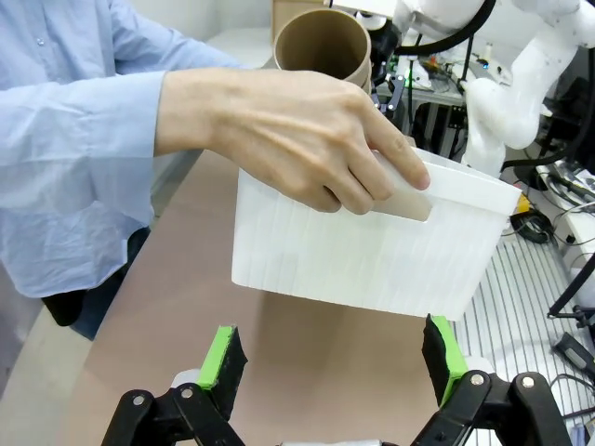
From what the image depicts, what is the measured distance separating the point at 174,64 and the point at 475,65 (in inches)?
96.80

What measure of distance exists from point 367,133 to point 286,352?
0.387 metres

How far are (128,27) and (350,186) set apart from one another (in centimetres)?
51.9

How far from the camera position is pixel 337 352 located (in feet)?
1.620

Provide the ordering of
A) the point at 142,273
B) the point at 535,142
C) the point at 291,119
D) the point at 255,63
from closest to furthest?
1. the point at 291,119
2. the point at 142,273
3. the point at 255,63
4. the point at 535,142

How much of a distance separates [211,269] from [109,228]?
0.664ft

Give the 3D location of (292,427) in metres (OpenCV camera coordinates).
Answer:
(-0.009, 0.271, 0.406)

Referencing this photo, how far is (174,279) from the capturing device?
0.585 metres

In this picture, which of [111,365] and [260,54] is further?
[260,54]

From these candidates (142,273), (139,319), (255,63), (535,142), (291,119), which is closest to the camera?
(291,119)

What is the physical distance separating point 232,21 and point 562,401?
3.830m

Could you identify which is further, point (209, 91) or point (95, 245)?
point (95, 245)

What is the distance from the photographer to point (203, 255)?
0.629 metres

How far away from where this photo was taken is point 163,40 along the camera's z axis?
1.643ft

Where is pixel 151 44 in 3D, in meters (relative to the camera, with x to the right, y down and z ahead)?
(-0.259, -0.324, 0.489)

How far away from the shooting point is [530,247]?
0.837 meters

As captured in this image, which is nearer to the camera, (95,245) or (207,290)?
(95,245)

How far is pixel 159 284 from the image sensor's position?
0.574 metres

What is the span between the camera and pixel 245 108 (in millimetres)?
192

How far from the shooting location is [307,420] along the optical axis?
0.414m

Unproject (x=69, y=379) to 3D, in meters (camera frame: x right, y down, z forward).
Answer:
(-1.061, 0.693, 1.190)

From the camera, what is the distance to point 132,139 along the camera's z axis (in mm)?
196

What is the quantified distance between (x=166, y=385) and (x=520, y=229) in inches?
39.32
